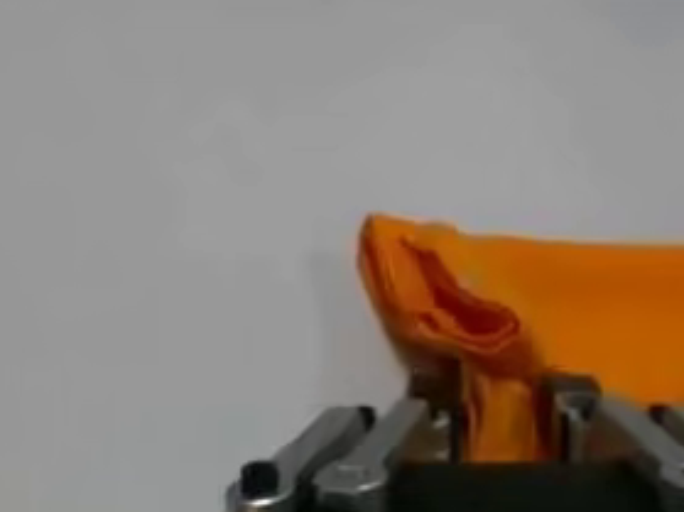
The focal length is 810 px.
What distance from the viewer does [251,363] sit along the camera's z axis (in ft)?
0.762

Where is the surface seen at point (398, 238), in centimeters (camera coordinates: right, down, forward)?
(1.9, -0.6, 26.2)

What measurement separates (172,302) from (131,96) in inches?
4.43

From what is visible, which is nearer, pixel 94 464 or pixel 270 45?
pixel 94 464

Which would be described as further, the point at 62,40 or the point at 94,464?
the point at 62,40

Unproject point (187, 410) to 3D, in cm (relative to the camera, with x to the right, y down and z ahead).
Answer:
(-3.8, 3.9, 21.7)

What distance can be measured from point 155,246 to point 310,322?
0.055 m

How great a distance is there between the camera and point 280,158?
0.310 metres

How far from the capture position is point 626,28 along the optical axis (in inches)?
19.05

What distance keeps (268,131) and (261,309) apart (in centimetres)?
9.8

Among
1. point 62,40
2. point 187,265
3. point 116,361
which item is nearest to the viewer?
point 116,361

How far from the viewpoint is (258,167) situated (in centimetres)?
30.2

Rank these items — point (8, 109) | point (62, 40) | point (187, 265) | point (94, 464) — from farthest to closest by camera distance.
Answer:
point (62, 40) → point (8, 109) → point (187, 265) → point (94, 464)

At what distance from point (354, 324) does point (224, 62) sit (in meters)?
0.159

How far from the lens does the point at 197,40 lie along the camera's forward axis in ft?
1.203

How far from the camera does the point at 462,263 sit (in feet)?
0.829

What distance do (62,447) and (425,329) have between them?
10.2 centimetres

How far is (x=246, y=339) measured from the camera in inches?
9.42

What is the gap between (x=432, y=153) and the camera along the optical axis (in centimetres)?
33.0

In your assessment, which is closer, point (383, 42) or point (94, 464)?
point (94, 464)

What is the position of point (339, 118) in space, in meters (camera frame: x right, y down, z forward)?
(0.000, -0.057, 0.339)

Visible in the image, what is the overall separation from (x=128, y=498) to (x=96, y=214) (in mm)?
103

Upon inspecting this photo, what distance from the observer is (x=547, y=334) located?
0.266 metres
